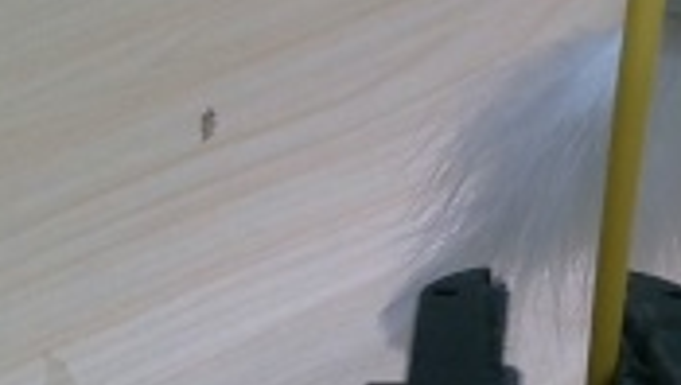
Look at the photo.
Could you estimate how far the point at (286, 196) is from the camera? 12.5 inches
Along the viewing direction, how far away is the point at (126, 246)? 12.4 inches
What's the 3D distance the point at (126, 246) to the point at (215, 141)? 2.0 inches
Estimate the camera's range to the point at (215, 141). 13.2 inches
